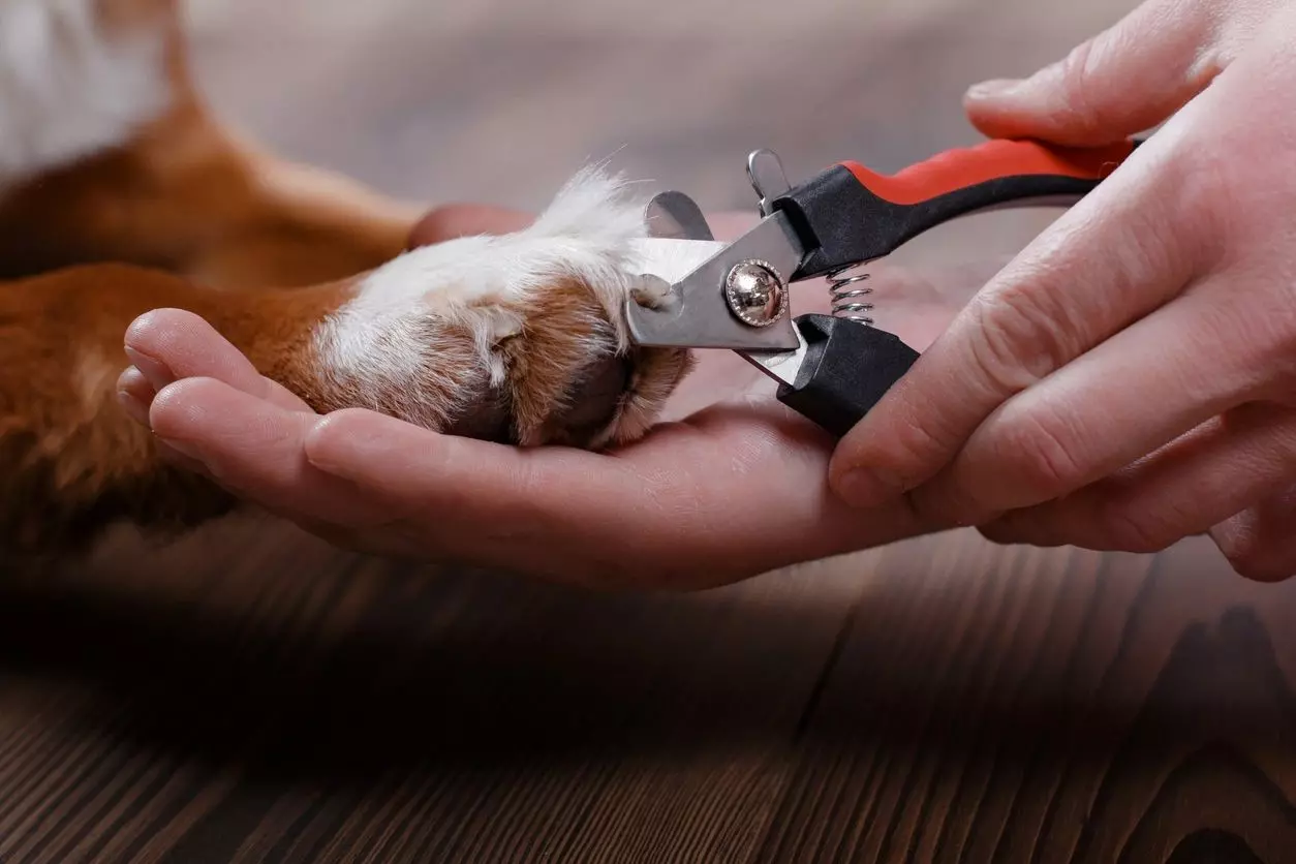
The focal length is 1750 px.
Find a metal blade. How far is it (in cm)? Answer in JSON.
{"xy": [707, 291], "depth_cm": 37.0}
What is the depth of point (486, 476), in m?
0.35
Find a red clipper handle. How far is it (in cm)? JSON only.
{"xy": [932, 195], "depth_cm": 40.0}
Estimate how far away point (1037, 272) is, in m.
0.36
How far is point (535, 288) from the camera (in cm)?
37.0
